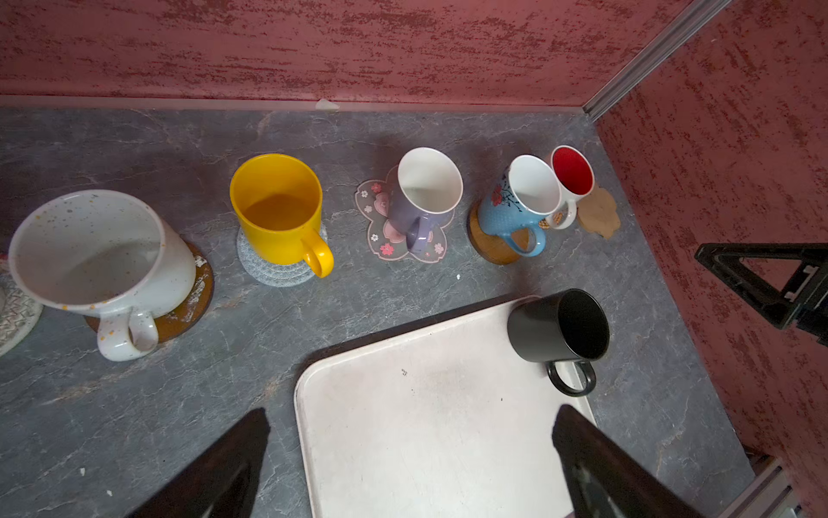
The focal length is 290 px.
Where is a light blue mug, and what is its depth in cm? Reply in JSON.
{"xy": [513, 193], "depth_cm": 36.2}
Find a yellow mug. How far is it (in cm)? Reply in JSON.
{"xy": [274, 186], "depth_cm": 33.0}
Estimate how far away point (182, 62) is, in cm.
36.0
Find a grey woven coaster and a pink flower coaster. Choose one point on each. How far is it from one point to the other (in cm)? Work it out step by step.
Grey woven coaster: pixel (283, 276), depth ~ 35.1 cm
Pink flower coaster: pixel (386, 241), depth ~ 41.3 cm
Difference across the image ~ 12.6 cm
Depth difference = 41.3 - 35.1 = 6.2 cm
Total distance = sqrt(difference across the image**2 + depth difference**2) = sqrt(12.6**2 + 6.2**2) = 14.0 cm
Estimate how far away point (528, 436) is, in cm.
39.1
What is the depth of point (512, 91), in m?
0.58
